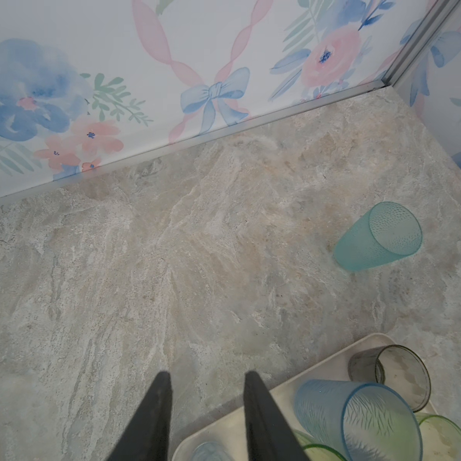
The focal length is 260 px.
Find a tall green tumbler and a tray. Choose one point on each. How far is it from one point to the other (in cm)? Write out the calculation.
Tall green tumbler: at (381, 239), depth ≈ 36.4 cm
Tray: at (225, 431), depth ≈ 36.1 cm
Offset in the image plane ≈ 33.4 cm
Depth offset = 36.4 − 36.1 = 0.3 cm
Straight-line distance = √(offset in the image plane² + depth offset²) = √(33.4² + 0.3²) = 33.4 cm
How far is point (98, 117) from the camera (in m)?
0.435
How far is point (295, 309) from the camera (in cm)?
43.5
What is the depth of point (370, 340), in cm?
42.3
